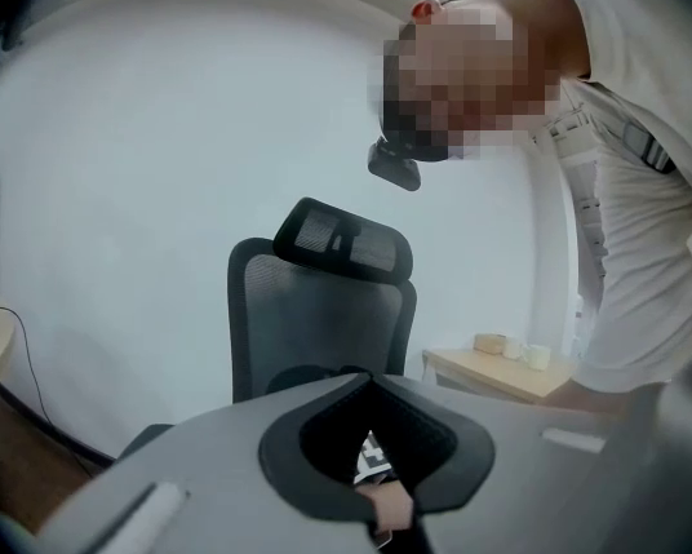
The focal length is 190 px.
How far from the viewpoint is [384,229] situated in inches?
19.76

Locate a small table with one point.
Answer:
[505,368]

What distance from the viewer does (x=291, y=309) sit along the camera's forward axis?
0.408 meters

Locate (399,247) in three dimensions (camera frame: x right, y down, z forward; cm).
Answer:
(14.7, -8.3, 52.3)

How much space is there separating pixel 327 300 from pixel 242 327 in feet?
0.635

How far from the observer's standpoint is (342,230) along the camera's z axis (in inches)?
17.85

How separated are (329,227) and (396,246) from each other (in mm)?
197

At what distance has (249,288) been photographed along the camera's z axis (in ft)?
1.176

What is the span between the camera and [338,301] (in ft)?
1.538

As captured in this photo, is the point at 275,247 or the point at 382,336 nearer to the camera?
the point at 275,247

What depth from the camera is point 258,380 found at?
1.156 feet

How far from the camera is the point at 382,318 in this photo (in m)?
0.533

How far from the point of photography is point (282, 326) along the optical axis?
1.295 ft

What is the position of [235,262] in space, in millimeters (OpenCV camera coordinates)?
(-210, -28, 349)

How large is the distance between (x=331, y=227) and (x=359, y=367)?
37.4cm

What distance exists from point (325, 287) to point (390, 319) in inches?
8.71

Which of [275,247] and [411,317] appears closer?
[275,247]
